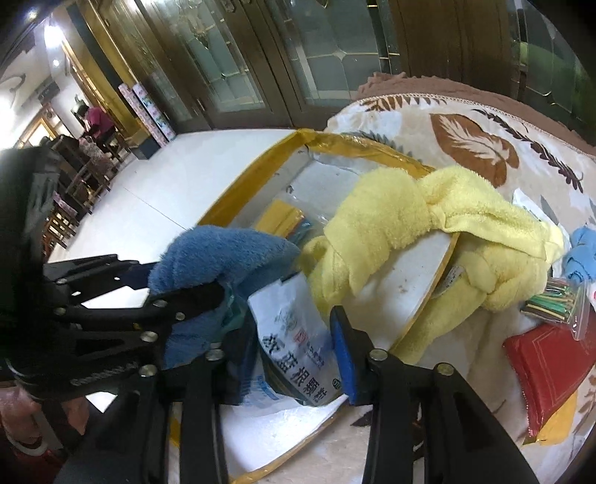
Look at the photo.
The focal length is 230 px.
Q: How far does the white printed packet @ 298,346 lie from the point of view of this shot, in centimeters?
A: approximately 8.9 cm
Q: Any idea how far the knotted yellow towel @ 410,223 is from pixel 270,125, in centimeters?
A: approximately 133.8 cm
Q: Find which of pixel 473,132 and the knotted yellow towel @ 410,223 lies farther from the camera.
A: pixel 473,132
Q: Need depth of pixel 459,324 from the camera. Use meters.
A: approximately 0.128 m
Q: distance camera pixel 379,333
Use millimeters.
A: approximately 141 mm
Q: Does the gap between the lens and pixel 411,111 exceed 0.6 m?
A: no
